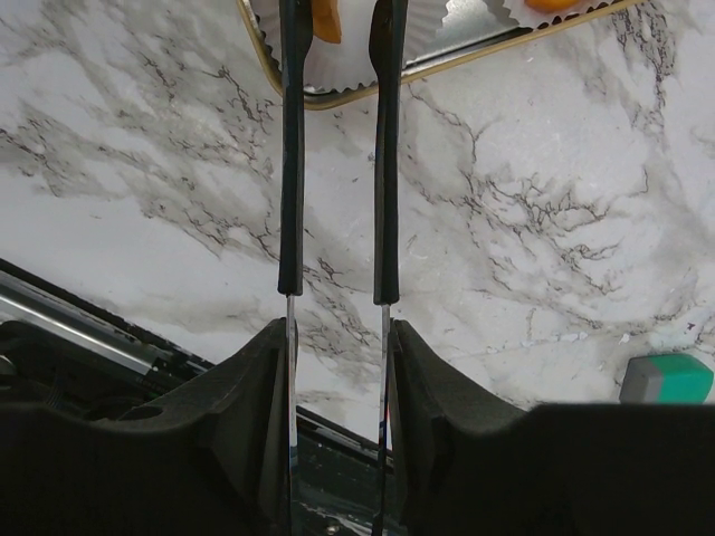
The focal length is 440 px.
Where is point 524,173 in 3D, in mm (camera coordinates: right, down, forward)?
(91, -56, 244)

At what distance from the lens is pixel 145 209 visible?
9.37 inches

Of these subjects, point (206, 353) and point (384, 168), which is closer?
point (384, 168)

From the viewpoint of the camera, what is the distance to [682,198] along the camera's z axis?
0.847 feet

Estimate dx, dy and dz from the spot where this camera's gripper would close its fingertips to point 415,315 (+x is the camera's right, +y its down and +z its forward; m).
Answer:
(0.041, 0.008, 0.134)

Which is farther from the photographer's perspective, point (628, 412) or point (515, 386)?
point (515, 386)

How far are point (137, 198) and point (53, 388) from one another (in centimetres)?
14.6

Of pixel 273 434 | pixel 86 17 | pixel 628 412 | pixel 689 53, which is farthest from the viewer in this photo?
pixel 689 53

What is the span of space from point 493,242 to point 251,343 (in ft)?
0.61

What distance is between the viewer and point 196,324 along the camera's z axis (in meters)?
0.27

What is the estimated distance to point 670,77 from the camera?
226 mm

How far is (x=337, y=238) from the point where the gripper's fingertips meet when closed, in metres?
0.11

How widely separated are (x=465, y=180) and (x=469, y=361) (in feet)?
0.42

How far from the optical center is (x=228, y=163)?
23.0 cm

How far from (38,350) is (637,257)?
1.240ft

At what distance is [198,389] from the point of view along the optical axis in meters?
0.09

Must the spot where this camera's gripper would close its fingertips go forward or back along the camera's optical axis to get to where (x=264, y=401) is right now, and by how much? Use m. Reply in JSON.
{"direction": "back", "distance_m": 0.052}

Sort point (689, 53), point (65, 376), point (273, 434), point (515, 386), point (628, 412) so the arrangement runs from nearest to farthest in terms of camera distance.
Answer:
point (628, 412), point (273, 434), point (689, 53), point (65, 376), point (515, 386)

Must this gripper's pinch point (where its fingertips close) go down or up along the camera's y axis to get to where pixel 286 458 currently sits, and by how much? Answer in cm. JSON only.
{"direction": "down", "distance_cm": 3.4}

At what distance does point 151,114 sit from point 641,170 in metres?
0.27

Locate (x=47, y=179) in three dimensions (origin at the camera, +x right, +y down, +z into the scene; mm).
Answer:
(-164, -49, 227)

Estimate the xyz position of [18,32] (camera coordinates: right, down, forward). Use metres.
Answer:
(-0.155, -0.109, 0.197)

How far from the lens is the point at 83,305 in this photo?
263 mm

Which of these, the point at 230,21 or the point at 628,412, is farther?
the point at 230,21

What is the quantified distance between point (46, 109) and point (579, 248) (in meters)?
0.30

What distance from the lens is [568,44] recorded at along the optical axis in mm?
215

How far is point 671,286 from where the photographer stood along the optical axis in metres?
0.29
